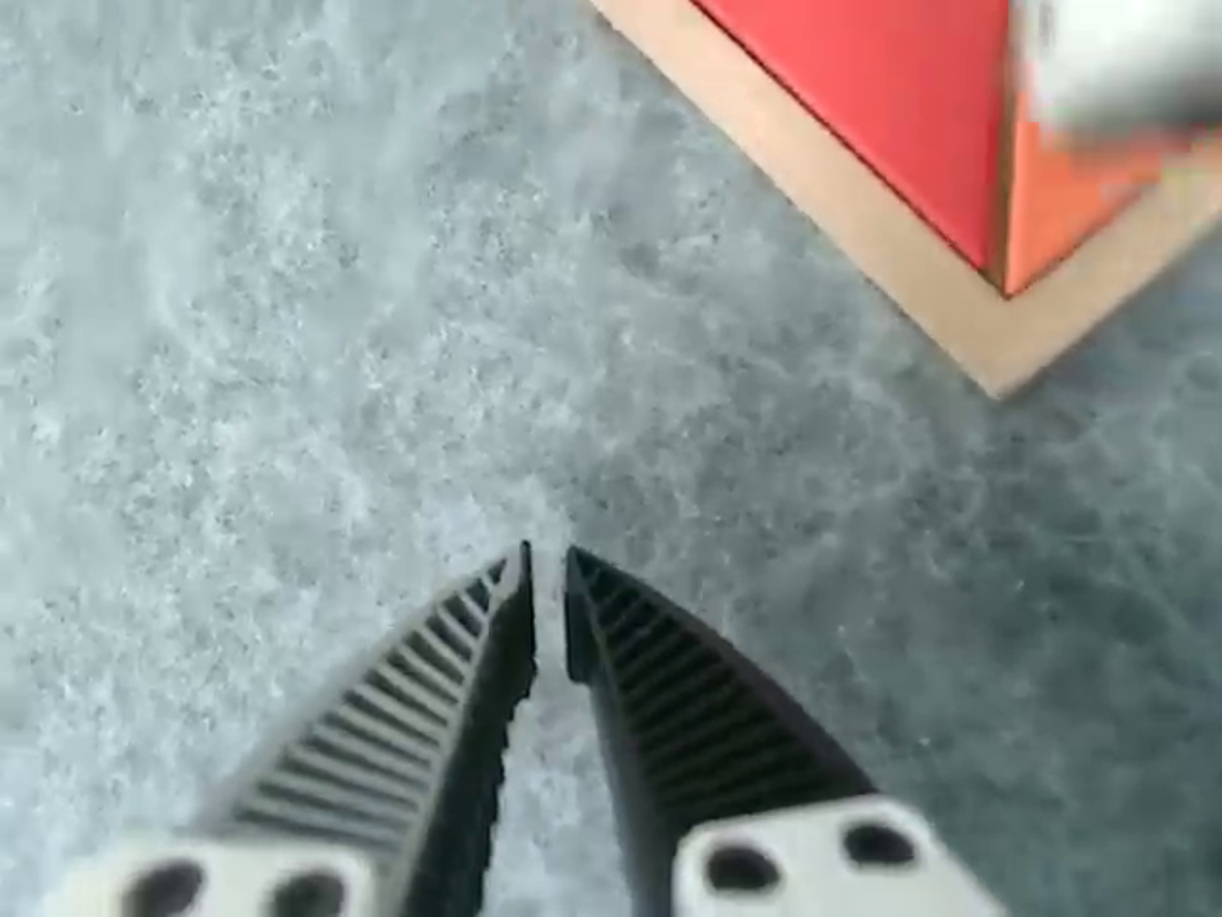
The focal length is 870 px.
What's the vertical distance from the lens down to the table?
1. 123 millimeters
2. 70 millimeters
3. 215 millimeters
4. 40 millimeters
1
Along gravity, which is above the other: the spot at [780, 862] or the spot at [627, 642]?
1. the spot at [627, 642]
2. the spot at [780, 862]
2
